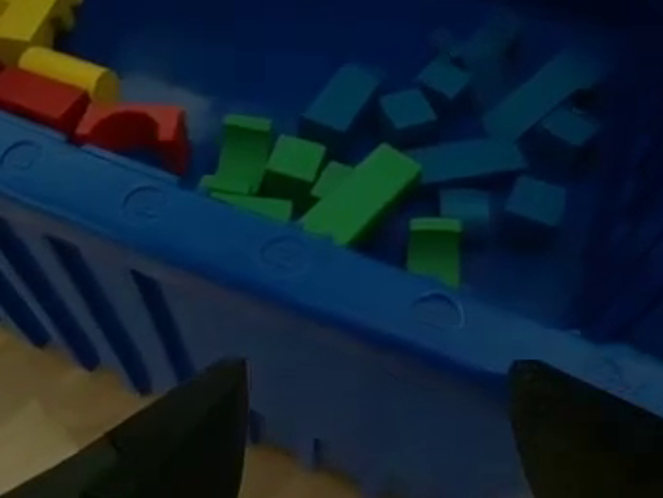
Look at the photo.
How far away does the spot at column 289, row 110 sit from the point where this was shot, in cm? I'd say 43.4 cm.
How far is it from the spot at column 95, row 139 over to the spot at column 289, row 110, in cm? I'd say 12.9 cm.
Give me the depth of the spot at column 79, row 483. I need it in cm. It's about 6.2 cm away.
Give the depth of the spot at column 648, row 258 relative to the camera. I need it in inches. 9.9 in or so.
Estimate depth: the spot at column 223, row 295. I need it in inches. 5.2 in, roughly.
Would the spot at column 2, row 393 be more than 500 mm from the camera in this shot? no
